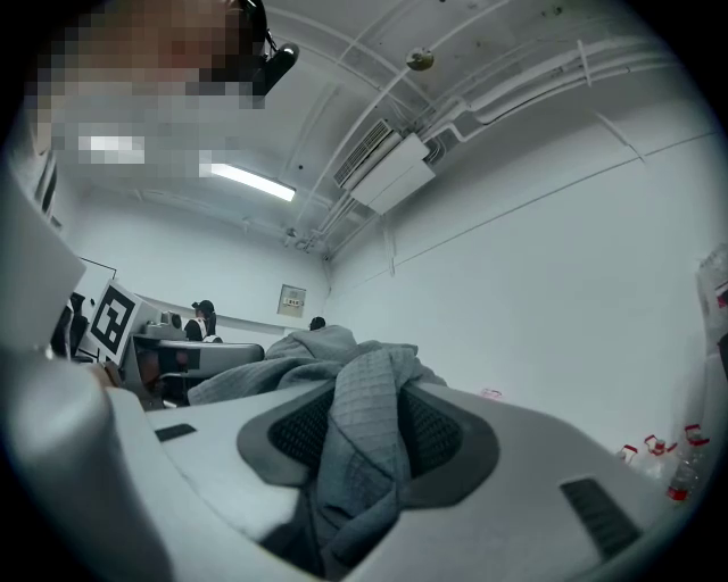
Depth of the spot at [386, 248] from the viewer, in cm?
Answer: Around 225.9 cm.
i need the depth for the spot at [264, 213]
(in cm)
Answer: Roughly 265.6 cm from the viewpoint.
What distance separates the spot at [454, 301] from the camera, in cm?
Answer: I'd estimate 138.4 cm.
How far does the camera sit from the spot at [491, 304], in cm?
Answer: About 112.1 cm.
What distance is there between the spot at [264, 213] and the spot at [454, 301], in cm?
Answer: roughly 324.1 cm
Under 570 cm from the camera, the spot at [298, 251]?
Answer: Yes.
